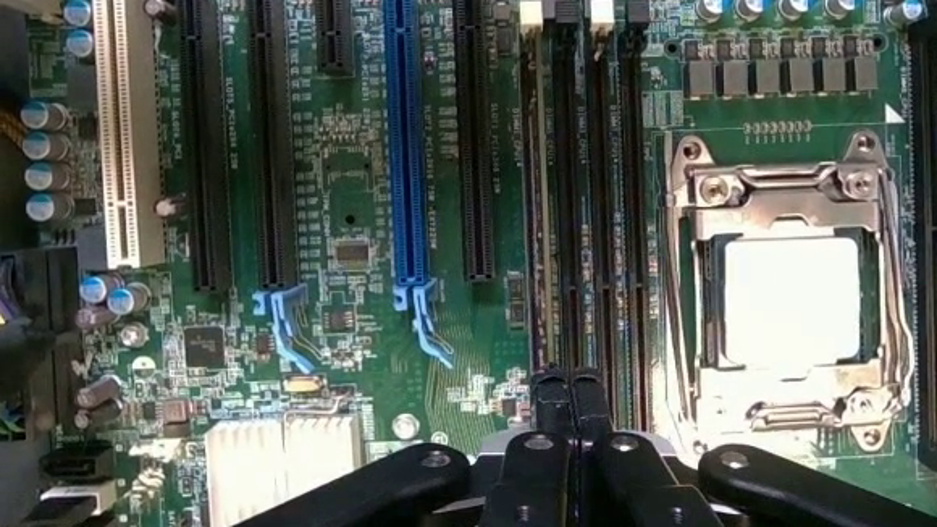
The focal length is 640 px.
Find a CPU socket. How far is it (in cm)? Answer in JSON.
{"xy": [784, 286], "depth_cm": 19.5}
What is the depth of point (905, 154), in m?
0.202
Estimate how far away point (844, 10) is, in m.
0.194
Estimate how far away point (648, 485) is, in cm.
9.8
